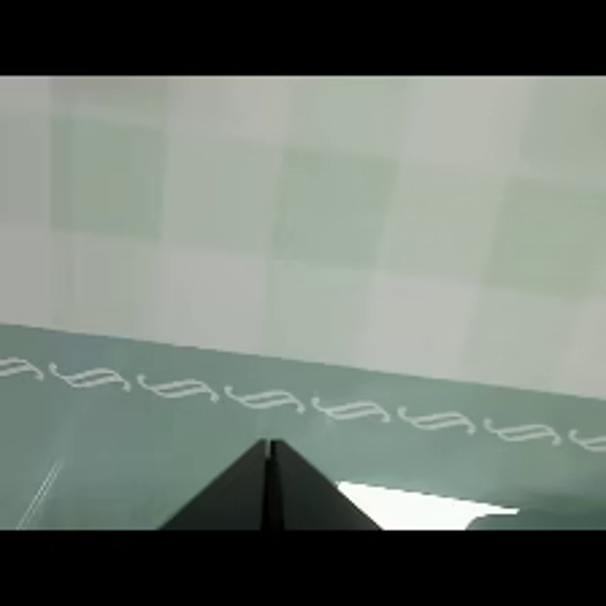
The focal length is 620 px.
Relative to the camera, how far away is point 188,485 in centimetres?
28.3

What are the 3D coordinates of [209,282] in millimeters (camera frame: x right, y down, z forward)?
(-21, -21, 244)

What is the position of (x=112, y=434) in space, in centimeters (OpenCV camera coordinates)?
(-6.6, 4.3, 27.3)

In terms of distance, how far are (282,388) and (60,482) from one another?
0.11 meters

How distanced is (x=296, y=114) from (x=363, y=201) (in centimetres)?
4.0

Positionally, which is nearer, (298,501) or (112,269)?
(298,501)

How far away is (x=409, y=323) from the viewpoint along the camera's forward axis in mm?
250

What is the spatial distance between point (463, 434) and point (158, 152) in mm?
172

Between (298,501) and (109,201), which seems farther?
(109,201)

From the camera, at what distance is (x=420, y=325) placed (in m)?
0.25

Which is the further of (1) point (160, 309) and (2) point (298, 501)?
(1) point (160, 309)

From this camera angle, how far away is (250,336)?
0.832 ft

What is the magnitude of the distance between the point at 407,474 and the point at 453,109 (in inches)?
6.06

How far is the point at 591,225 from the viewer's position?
235mm

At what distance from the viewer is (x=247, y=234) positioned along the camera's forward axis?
237 millimetres

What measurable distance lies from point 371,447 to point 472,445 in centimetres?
4.3

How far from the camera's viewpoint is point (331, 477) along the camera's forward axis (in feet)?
0.92

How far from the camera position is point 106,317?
0.25m

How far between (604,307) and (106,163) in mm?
200

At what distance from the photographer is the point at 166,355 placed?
257mm

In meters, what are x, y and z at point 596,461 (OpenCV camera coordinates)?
(0.147, 0.055, 0.274)
